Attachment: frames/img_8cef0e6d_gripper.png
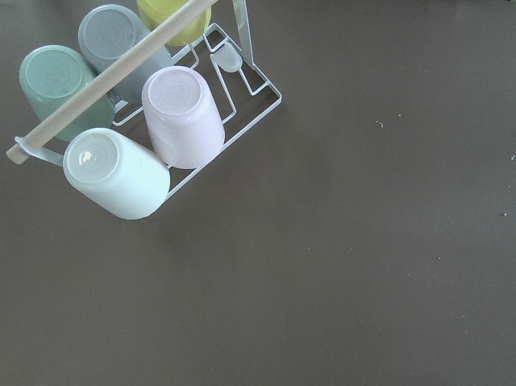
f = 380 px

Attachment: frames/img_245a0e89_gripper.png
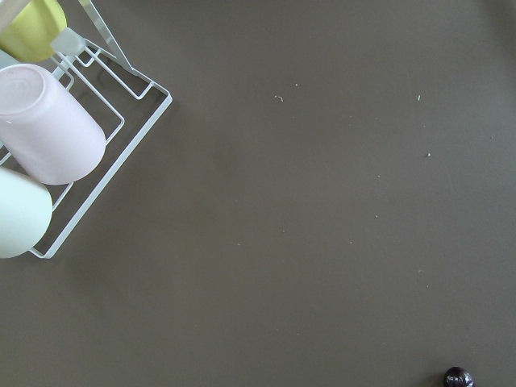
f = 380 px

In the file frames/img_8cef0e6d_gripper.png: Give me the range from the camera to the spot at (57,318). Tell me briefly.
17.7 inches from the camera.
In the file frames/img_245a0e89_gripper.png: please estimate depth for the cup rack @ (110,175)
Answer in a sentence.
It's 16.3 inches away.
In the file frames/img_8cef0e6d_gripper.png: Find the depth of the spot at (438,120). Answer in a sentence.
The depth is 18.3 inches.
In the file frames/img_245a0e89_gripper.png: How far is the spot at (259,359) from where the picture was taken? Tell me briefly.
Around 15.0 inches.
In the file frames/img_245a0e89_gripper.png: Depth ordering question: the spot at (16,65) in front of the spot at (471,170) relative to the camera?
Yep
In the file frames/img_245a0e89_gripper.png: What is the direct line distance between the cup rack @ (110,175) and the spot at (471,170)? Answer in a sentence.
They're about 16.1 inches apart.
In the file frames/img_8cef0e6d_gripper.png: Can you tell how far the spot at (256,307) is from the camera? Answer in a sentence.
The camera is 17.6 inches from the spot at (256,307).
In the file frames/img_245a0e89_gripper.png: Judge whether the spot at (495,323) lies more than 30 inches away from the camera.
Nope
